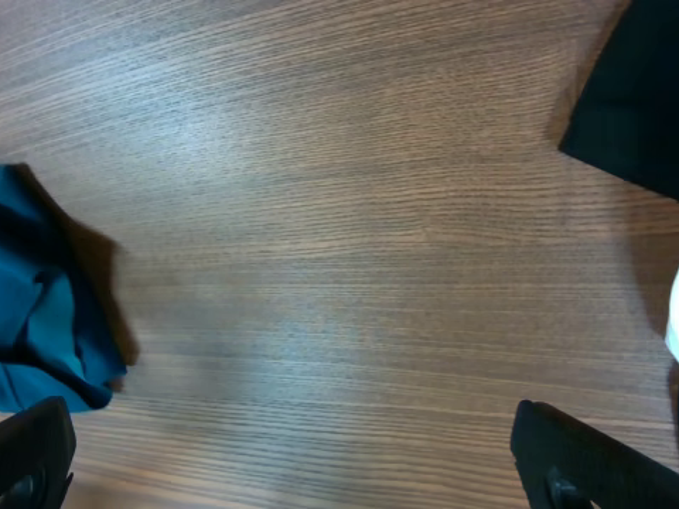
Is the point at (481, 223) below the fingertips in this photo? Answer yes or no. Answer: No.
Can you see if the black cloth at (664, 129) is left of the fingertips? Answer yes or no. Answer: No.
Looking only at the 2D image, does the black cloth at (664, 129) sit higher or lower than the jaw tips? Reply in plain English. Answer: In the 2D image, the black cloth at (664, 129) appears higher than the jaw tips.
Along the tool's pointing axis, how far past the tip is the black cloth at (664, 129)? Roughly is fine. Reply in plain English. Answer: Looking down the gripper's axis, the fingertips are behind the black cloth at (664, 129) by 14 cm.
